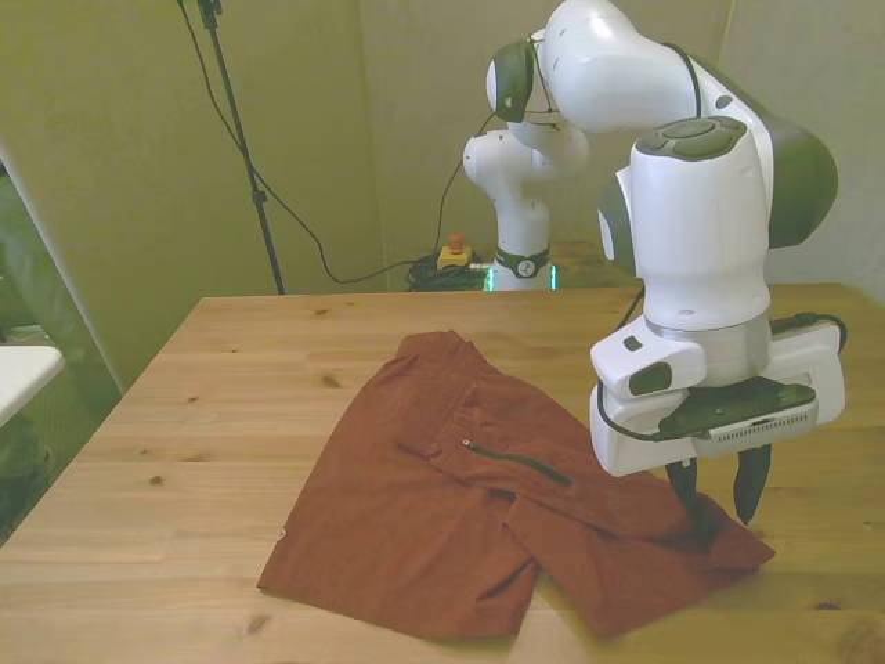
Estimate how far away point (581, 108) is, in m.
0.586
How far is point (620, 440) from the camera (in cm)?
43.0
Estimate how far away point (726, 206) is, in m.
0.340
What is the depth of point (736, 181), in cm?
33.7
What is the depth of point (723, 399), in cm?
42.2
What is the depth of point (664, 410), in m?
0.424
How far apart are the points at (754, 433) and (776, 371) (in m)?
0.055
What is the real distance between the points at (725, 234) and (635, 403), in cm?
13.6
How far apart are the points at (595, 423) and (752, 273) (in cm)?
16.0
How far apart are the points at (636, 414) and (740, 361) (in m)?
0.085
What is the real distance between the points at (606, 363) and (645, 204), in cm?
12.2
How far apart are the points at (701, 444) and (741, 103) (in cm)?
30.5
